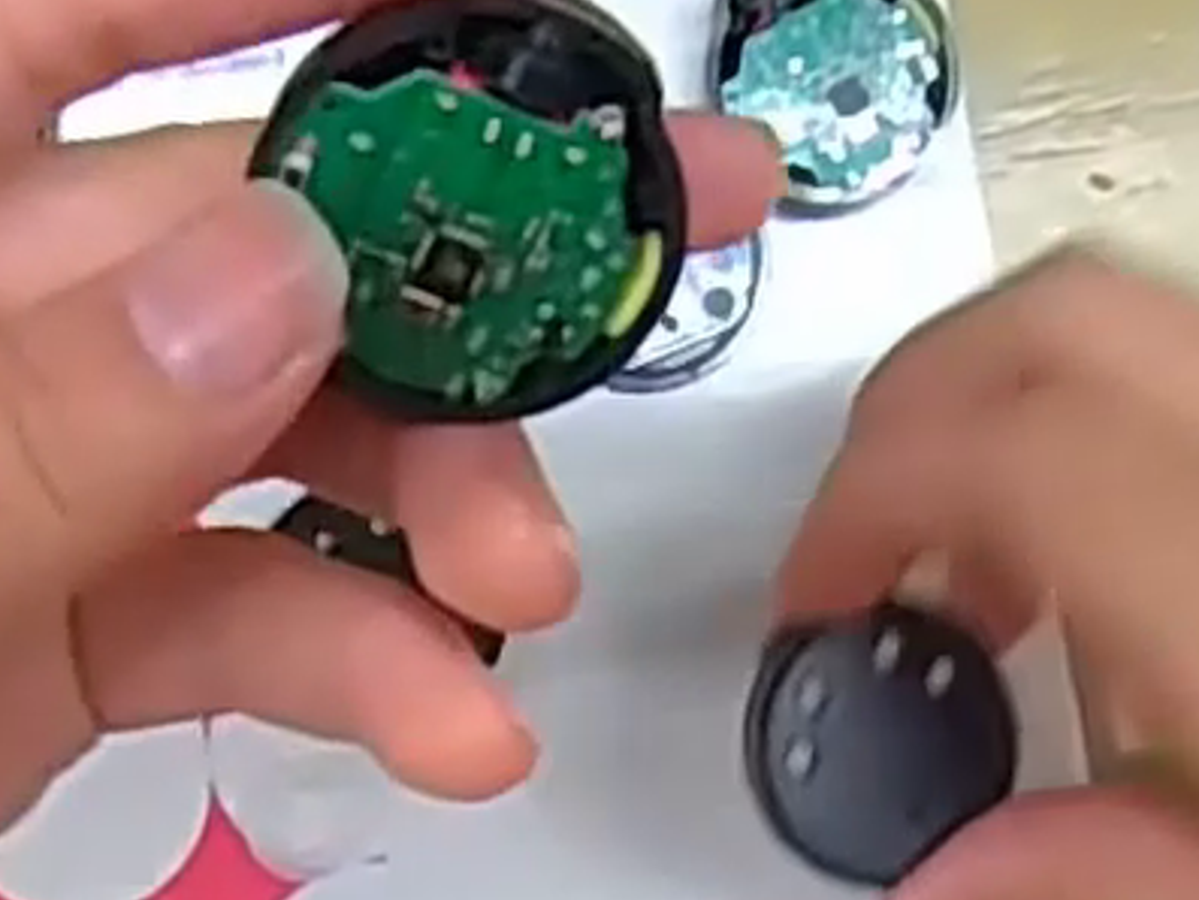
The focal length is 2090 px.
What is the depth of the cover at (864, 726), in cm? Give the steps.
Edge pixels: (883, 601), (883, 889)
Actual size ≈ 3.0 cm
Apparent size = 889 - 601 = 288 px
Depth = focal length · actual size / apparent size = 2090 · 3.0 / 288 = 21.8 cm
